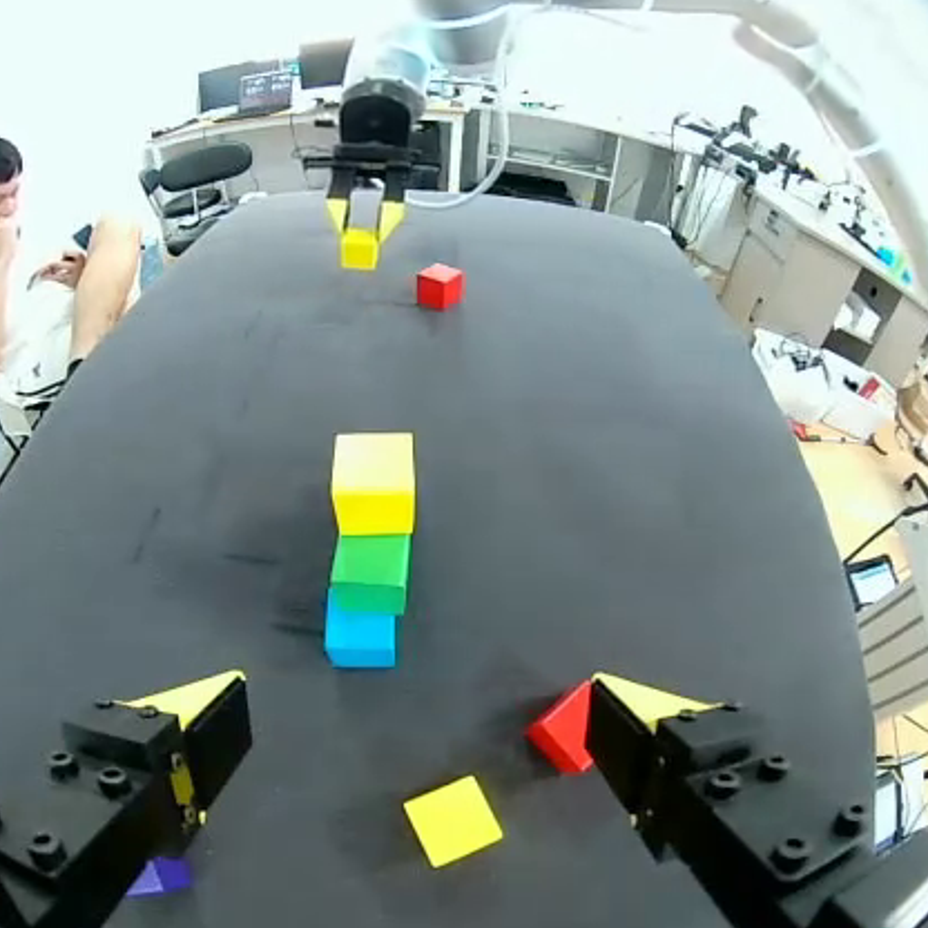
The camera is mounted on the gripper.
[request] How does the yellow cube at <451, 817> compare with the red cube at <442, 282> in distance from the camera? Answer farther or closer. Return JSON.
[reply] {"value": "closer"}
[request] To bring the red cube at <442, 282> over to the blue cube at <358, 634>, does the robot need to move it down or up in the image? Return JSON.
[reply] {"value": "down"}
[request] Which vertical direction in the frame gets the yellow cube at <451, 817> over to the green cube at <373, 565>? Return JSON.
[reply] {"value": "up"}
[request] Is the green cube at <373, 565> too wide for the jaws at an opening of 1.7 cm? Return JSON.
[reply] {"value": true}
